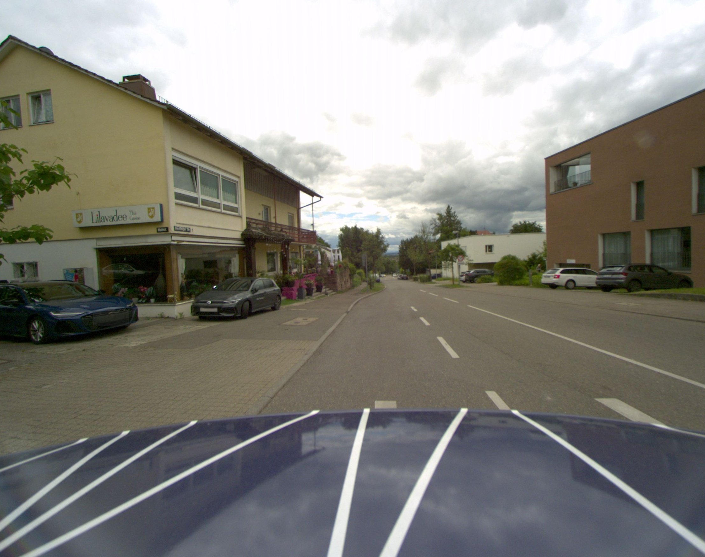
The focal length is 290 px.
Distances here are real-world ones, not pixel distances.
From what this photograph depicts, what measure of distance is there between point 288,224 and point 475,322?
17604mm

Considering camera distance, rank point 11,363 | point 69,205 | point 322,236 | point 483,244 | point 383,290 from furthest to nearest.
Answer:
1. point 322,236
2. point 483,244
3. point 383,290
4. point 69,205
5. point 11,363

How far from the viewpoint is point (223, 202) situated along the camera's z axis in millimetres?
13013

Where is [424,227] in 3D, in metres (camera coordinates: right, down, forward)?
(10.45, -7.42, 40.76)

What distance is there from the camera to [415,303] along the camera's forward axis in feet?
45.7

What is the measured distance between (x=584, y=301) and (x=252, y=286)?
14024 millimetres

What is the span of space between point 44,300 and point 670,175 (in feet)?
97.1

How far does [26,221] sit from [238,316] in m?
8.99

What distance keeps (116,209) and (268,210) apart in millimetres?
10041

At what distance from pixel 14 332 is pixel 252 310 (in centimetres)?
560

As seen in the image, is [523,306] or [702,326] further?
[523,306]

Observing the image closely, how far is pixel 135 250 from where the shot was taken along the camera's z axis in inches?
407

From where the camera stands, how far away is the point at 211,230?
11864mm

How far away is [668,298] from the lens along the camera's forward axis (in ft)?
36.1

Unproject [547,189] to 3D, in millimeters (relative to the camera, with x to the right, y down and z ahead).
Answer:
(17709, -8011, 24753)

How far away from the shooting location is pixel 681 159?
15147 mm

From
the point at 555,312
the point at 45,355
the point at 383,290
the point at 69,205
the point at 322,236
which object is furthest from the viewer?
the point at 322,236

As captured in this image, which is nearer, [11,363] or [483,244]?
[11,363]

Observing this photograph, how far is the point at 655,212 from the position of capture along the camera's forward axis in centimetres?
1667

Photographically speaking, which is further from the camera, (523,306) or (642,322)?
(523,306)

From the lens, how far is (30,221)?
36.7 ft

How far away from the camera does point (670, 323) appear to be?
23.9ft

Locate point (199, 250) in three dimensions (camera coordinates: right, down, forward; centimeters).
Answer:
(-600, -112, 1170)
